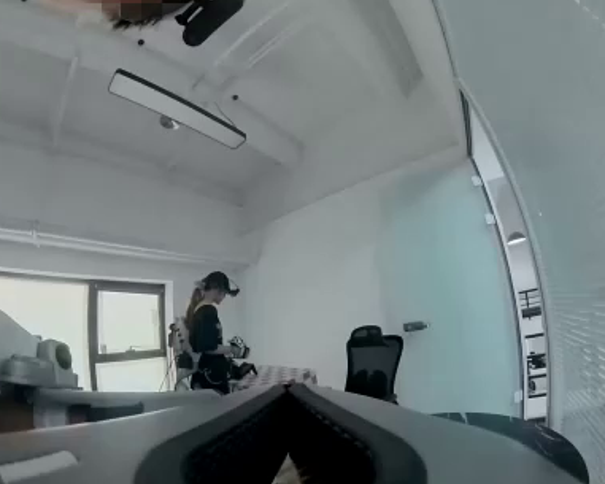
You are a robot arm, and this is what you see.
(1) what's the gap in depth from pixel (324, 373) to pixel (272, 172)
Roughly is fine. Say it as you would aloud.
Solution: One hundred nineteen centimetres
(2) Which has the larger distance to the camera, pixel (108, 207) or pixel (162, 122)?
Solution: Pixel (108, 207)
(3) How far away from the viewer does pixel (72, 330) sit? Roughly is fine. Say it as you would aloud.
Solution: One hundred ninety-four centimetres
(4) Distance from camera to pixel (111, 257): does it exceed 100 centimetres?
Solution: Yes
